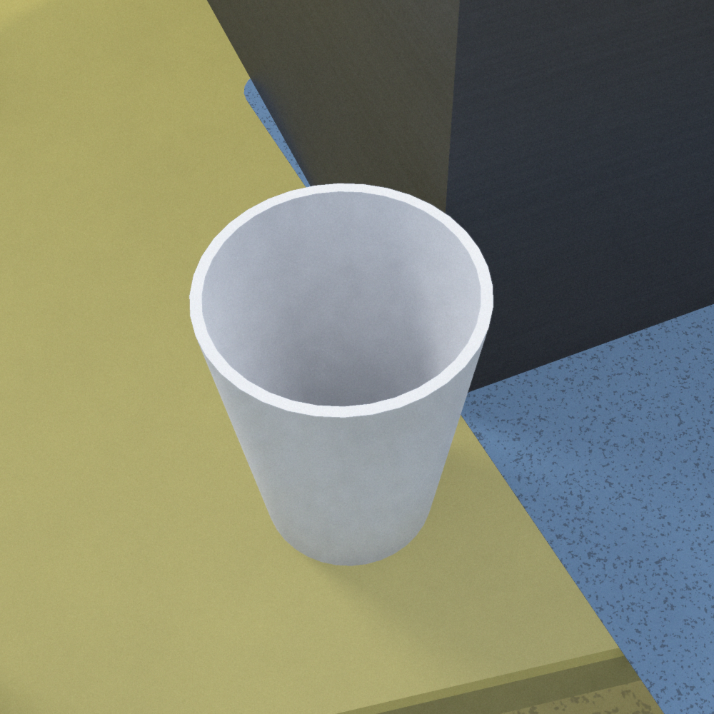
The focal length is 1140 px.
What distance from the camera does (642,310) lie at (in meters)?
0.394

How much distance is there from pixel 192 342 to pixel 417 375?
0.096 m

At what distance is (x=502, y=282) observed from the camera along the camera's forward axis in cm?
34.7

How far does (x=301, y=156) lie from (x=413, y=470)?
0.184 m

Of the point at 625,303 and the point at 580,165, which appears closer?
the point at 580,165

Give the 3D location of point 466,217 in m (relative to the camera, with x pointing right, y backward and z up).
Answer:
(0.030, -0.317, 0.039)

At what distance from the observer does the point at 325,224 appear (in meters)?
0.316

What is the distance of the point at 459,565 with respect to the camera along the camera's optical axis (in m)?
0.351

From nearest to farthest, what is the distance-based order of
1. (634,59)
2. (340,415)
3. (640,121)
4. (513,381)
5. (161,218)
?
(340,415) → (634,59) → (640,121) → (513,381) → (161,218)

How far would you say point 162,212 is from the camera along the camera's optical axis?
44.3 cm

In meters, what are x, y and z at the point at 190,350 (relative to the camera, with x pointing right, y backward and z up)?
(-0.059, -0.402, 0.002)

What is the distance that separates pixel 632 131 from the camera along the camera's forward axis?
317 mm

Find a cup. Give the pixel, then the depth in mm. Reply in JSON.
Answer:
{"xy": [343, 338], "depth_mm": 350}

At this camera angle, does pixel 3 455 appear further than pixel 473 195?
Yes

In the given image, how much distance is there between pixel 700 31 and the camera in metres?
0.297

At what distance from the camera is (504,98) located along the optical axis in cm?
28.7

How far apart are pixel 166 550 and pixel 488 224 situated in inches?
5.57

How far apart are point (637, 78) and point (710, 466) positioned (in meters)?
0.135
